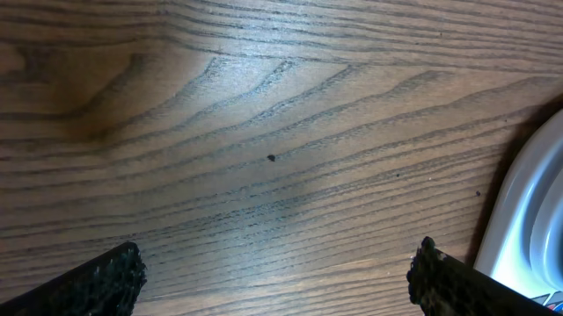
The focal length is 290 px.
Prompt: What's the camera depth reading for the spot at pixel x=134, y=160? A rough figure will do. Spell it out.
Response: Twelve centimetres

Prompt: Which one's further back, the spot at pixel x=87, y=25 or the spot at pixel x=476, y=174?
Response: The spot at pixel x=476, y=174

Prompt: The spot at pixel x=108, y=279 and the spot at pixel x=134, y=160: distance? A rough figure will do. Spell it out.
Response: Six centimetres

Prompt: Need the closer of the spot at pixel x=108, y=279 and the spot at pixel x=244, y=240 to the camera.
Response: The spot at pixel x=108, y=279

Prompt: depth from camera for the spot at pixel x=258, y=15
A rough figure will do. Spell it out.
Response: Twelve centimetres

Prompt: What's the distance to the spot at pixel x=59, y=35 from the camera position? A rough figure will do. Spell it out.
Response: Ten centimetres

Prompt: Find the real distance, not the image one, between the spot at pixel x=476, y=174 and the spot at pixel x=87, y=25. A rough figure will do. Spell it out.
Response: Twenty-three centimetres

